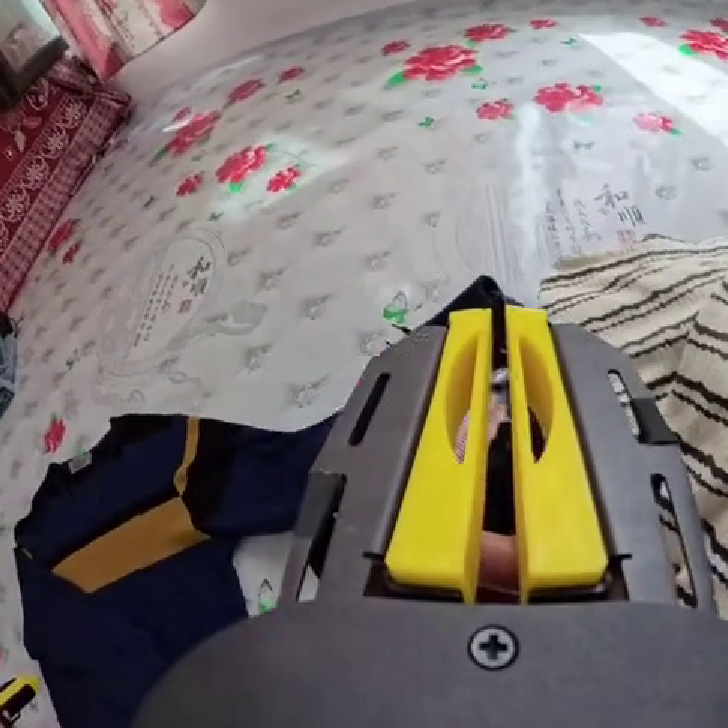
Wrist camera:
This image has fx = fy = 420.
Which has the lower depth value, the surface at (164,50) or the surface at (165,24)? the surface at (165,24)
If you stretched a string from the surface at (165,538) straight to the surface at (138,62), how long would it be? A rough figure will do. 66 inches
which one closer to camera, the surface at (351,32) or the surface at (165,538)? the surface at (165,538)
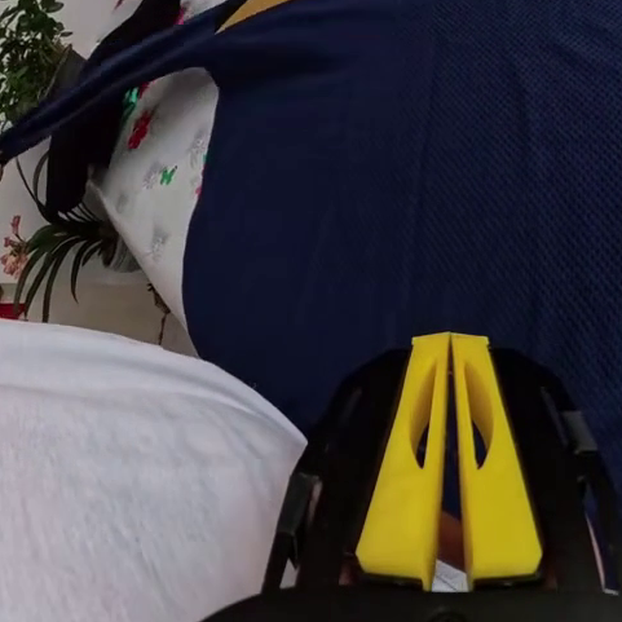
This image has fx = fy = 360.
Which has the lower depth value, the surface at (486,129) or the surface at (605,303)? the surface at (605,303)
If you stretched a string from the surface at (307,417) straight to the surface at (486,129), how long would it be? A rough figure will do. 10 inches
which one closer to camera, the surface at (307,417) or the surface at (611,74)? the surface at (611,74)
